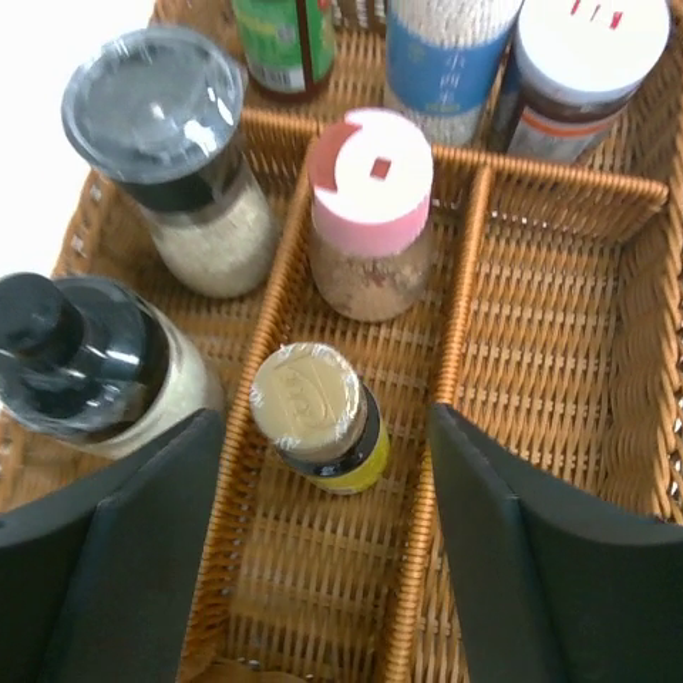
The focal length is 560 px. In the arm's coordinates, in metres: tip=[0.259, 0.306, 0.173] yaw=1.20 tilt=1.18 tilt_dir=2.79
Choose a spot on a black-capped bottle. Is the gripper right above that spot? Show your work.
Black-capped bottle: at (94, 370)
Going straight down, the gripper lands at: (324, 419)
Gap right in the image ≈ -0.077 m
Gap up in the image ≈ 0.022 m
Image right, in the arm's axes = (cos(yaw), sin(yaw)) = (cos(1.20), sin(1.20)) = (0.362, 0.932)
Image up, in the arm's axes = (-sin(yaw), cos(yaw)) = (-0.932, 0.362)
Move = gap right · image right + gap up · image up = -0.077 · (0.362, 0.932) + 0.022 · (-0.932, 0.362) = (-0.048, -0.064) m
Target = tip + move = (0.259, 0.306) + (-0.048, -0.064) = (0.211, 0.242) m
Length of the move = √((-0.048)² + (-0.064)²) = 0.080 m
Lined up (within 0.02 m)? 0.080 ≥ 0.02, so no
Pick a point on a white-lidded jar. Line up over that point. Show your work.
White-lidded jar: at (582, 53)
Going straight down, the gripper lands at: (324, 419)
Gap right in the image ≈ 0.106 m
Gap up in the image ≈ 0.160 m
Image right, in the arm's axes = (cos(yaw), sin(yaw)) = (cos(1.20), sin(1.20)) = (0.362, 0.932)
Image up, in the arm's axes = (-sin(yaw), cos(yaw)) = (-0.932, 0.362)
Move = gap right · image right + gap up · image up = 0.106 · (0.362, 0.932) + 0.160 · (-0.932, 0.362) = (-0.111, 0.157) m
Target = tip + move = (0.259, 0.306) + (-0.111, 0.157) = (0.148, 0.463) m
Length of the move = √((-0.111)² + 0.157²) = 0.192 m
Lined up to begin with (within 0.02 m)? 0.192 ≥ 0.02, so no
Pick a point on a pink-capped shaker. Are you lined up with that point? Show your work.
Pink-capped shaker: at (370, 162)
Going straight down, the gripper lands at: (324, 419)
Gap right in the image ≈ 0.015 m
Gap up in the image ≈ 0.101 m
Image right, in the arm's axes = (cos(yaw), sin(yaw)) = (cos(1.20), sin(1.20)) = (0.362, 0.932)
Image up, in the arm's axes = (-sin(yaw), cos(yaw)) = (-0.932, 0.362)
Move = gap right · image right + gap up · image up = 0.015 · (0.362, 0.932) + 0.101 · (-0.932, 0.362) = (-0.089, 0.051) m
Target = tip + move = (0.259, 0.306) + (-0.089, 0.051) = (0.170, 0.357) m
Length of the move = √((-0.089)² + 0.051²) = 0.103 m
Lined up (within 0.02 m)? 0.103 ≥ 0.02, so no
